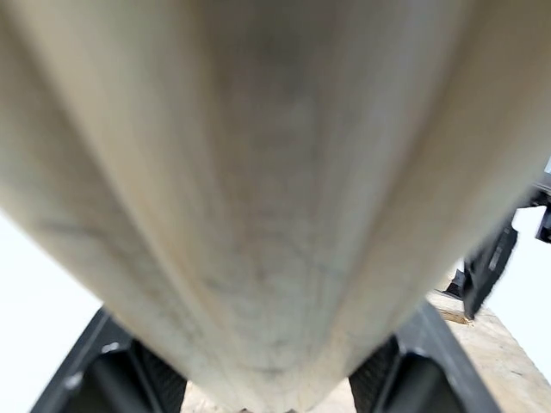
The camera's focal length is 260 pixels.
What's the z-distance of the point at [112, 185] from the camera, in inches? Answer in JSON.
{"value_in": 1.6}
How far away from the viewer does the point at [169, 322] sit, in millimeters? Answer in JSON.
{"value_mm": 55}
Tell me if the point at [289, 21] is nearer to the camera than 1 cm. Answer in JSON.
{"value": false}
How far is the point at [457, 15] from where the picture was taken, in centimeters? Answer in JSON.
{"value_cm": 3.1}
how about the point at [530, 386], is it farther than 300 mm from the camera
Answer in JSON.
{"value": false}
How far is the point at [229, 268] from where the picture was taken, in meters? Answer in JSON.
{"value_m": 0.047}
